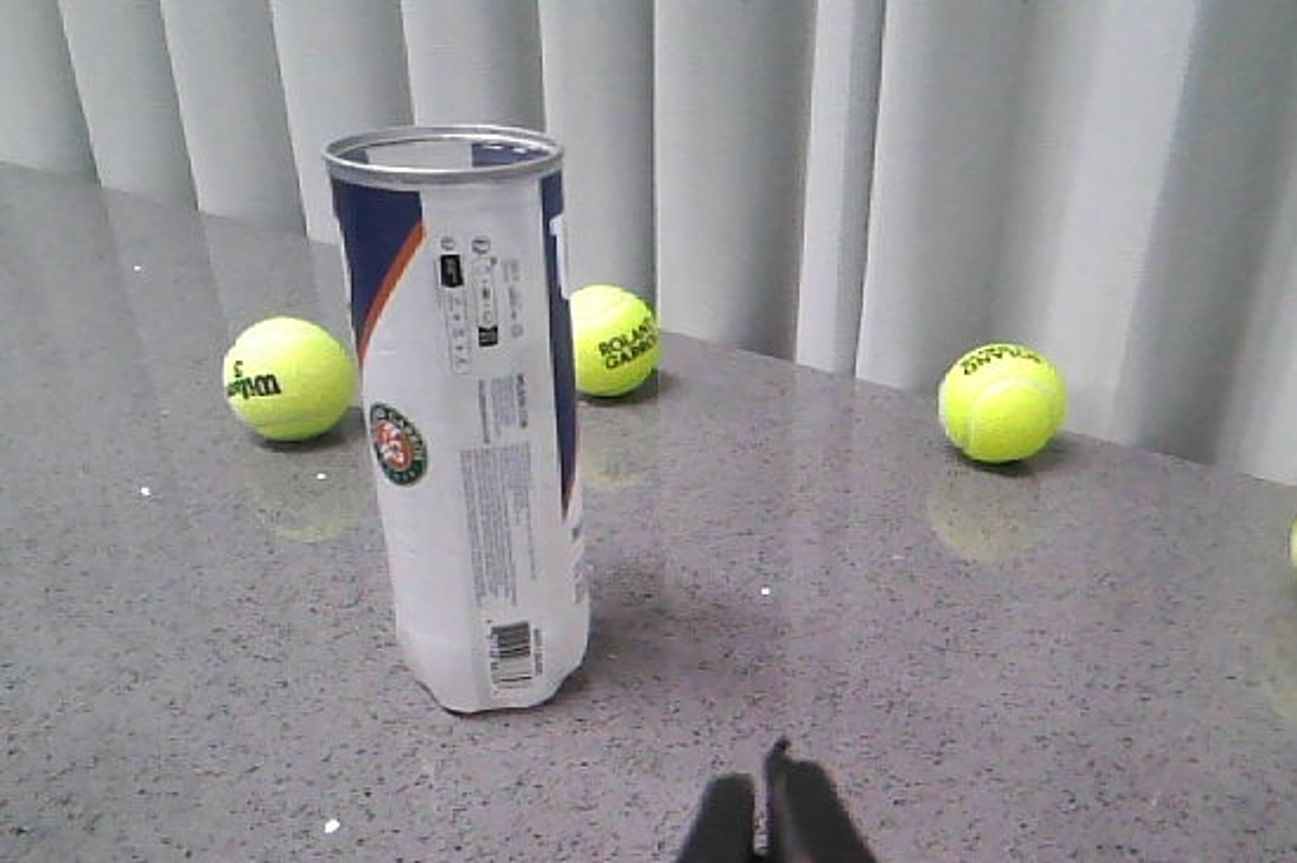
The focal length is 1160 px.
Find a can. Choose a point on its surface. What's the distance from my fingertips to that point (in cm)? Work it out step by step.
Where the fingertips would meet: at (776, 857), depth: about 11.7 cm
Can: at (449, 211), depth: about 34.8 cm
Forward = object depth - fingertip depth = 34.8 - 11.7 = 23.1 cm
Right of the fingertips: about -9.2 cm
Down from the fingertips: about -13.0 cm
Distance = sqrt(forward^2 + right^2 + down^2) = sqrt(23.1^2 + (-9.2)^2 + (-13.0)^2) = 28.1 cm
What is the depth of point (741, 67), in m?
0.725
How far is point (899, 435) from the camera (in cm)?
69.3
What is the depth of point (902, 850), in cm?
39.6
